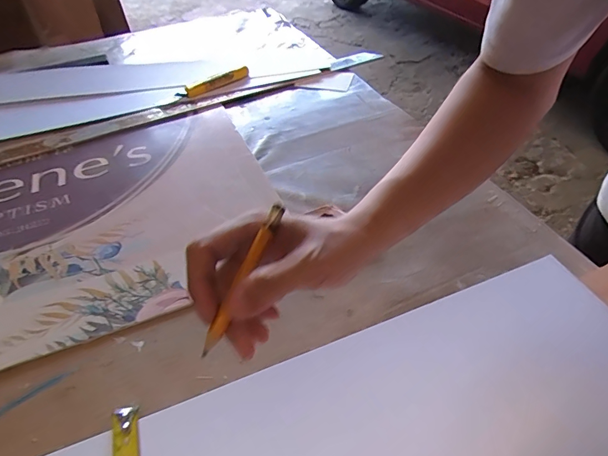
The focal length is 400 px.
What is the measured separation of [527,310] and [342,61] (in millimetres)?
569

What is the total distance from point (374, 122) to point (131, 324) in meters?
0.438

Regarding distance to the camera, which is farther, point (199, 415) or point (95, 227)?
point (95, 227)

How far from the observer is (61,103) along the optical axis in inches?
27.93

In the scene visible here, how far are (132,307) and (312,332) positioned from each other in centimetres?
17.5

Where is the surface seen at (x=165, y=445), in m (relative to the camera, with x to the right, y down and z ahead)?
(-0.102, 0.160, 0.296)

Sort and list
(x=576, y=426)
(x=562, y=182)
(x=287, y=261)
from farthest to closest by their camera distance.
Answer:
(x=562, y=182)
(x=576, y=426)
(x=287, y=261)

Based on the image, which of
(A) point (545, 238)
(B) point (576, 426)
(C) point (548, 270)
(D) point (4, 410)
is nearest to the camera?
(B) point (576, 426)

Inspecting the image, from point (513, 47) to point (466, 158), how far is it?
101 mm

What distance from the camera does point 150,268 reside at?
1.371ft

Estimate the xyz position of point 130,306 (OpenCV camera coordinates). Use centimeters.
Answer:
(-16.7, 7.6, 39.0)

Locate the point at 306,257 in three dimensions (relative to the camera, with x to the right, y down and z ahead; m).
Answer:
(0.002, 0.018, 0.244)

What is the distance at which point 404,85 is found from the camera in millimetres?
2261

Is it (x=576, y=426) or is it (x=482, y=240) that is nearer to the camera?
(x=576, y=426)

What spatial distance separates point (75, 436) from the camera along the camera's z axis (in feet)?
1.039

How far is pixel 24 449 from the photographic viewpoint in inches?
12.13

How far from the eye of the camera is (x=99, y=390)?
1.114 feet

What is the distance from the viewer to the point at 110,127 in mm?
620

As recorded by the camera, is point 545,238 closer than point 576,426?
No

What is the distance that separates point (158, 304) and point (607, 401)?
1.288ft

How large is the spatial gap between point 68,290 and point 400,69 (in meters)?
2.301

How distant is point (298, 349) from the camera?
36.3 cm

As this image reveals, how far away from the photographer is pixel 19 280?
0.419m
